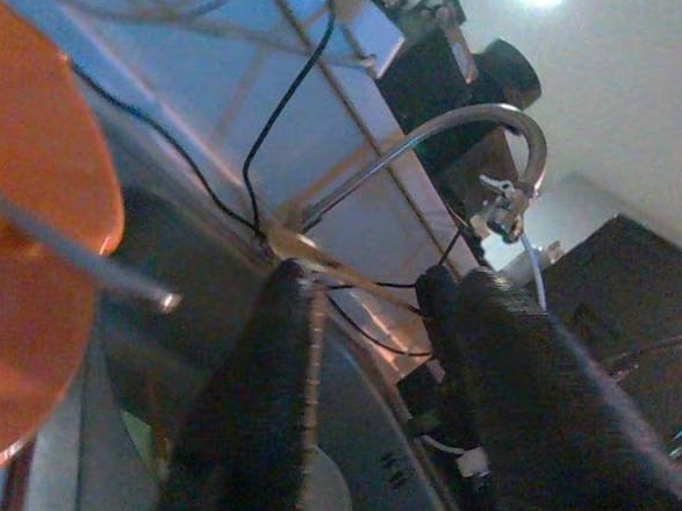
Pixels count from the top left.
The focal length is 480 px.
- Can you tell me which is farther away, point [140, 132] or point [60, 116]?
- That's point [140, 132].
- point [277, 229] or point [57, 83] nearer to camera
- Closer: point [57, 83]
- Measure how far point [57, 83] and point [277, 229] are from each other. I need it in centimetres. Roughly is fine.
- About 36 cm.
